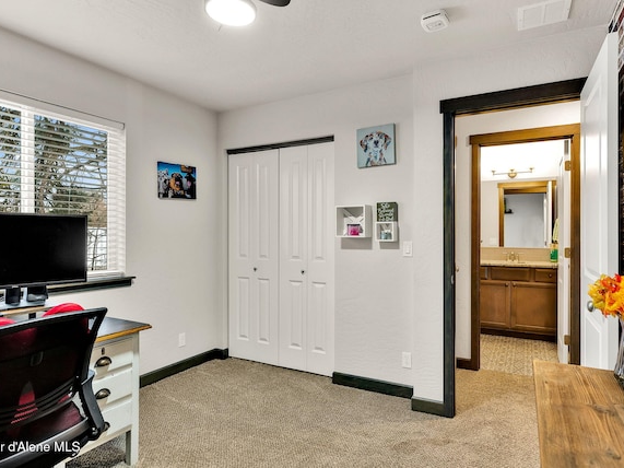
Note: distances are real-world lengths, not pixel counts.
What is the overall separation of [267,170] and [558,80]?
2.44 metres

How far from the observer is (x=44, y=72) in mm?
2613

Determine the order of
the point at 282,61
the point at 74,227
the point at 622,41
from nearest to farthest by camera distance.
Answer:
the point at 622,41 → the point at 74,227 → the point at 282,61

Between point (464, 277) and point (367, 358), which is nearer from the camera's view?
point (367, 358)

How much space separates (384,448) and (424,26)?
2.47 metres

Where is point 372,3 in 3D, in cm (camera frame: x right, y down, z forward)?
(32, -123, 209)

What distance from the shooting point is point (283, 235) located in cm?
373

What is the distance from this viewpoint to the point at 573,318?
10.3ft

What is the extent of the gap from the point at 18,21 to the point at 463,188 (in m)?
3.63

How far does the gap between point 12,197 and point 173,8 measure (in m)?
1.55

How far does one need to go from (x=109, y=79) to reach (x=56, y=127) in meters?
0.57

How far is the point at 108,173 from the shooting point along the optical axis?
10.1 ft

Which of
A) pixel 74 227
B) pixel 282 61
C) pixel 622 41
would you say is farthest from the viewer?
pixel 282 61

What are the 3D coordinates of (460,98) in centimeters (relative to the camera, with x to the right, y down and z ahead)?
(103, -93, 268)

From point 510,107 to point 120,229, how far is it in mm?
2992

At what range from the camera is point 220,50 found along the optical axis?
8.67 ft

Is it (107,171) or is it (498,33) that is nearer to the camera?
(498,33)

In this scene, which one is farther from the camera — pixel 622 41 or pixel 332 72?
pixel 332 72

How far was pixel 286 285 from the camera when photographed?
3.72 metres

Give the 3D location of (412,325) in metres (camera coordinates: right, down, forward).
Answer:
(0.75, 0.68, 2.90)

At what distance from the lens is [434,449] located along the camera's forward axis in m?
2.29

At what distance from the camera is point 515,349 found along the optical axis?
434cm

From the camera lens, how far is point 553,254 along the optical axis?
15.8 feet
